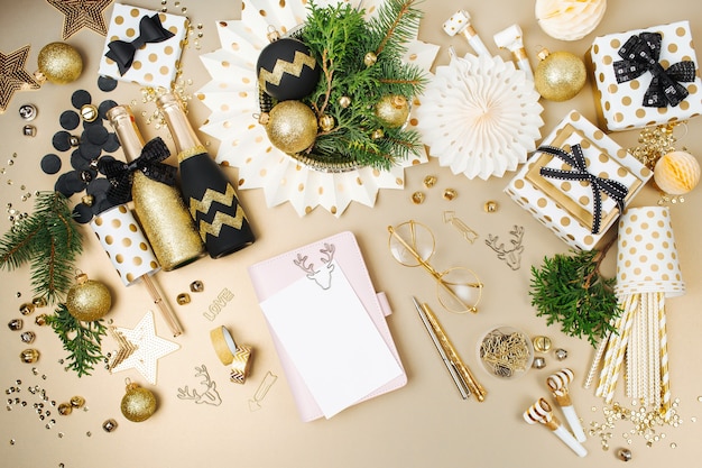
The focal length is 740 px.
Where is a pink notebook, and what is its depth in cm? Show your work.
Position in the image: (321, 281)
Opposite edges: (307, 245), (345, 406)
Size in the image = sqrt((345 - 307)^2 + (406 - 245)^2) = 165 px
Physical size: about 19.5 cm
Distance = focal length * physical size / size in the image = 740 * 19.5 / 165 = 87.5 cm
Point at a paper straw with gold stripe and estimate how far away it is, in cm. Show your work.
Position in the image: (664, 360)
Opposite edges: (661, 293), (666, 420)
Size in the image = sqrt((666 - 661)^2 + (420 - 293)^2) = 127 px
Physical size: about 14.8 cm
Distance = focal length * physical size / size in the image = 740 * 14.8 / 127 = 86.2 cm
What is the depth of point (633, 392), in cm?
86.0
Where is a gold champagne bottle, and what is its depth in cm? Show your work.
Position in the image: (205, 186)
Opposite edges: (165, 93), (233, 251)
Size in the image = sqrt((233 - 165)^2 + (251 - 93)^2) = 172 px
Physical size: about 19.5 cm
Distance = focal length * physical size / size in the image = 740 * 19.5 / 172 = 83.9 cm
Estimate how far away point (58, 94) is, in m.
0.89
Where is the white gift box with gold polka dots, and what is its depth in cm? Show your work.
Position in the image: (576, 194)
Opposite edges: (538, 220), (617, 144)
Size in the image = sqrt((617 - 538)^2 + (220 - 144)^2) = 110 px
Physical size: about 12.3 cm
Distance = focal length * physical size / size in the image = 740 * 12.3 / 110 = 82.7 cm
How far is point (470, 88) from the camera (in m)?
0.84
